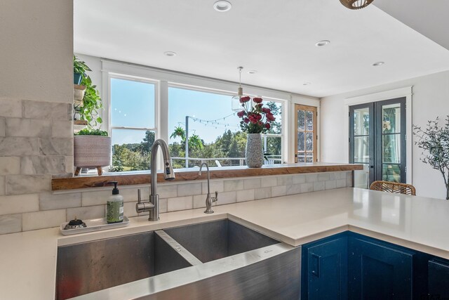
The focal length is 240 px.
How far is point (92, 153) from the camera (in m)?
1.202
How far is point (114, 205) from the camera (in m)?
1.062
